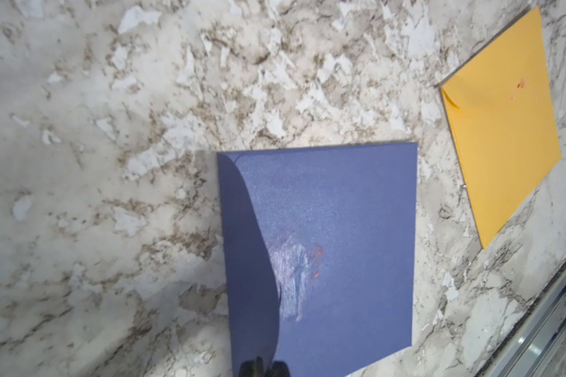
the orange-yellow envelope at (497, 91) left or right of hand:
right
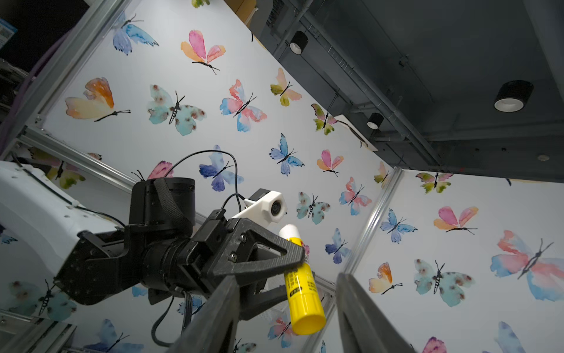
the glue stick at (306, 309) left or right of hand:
right
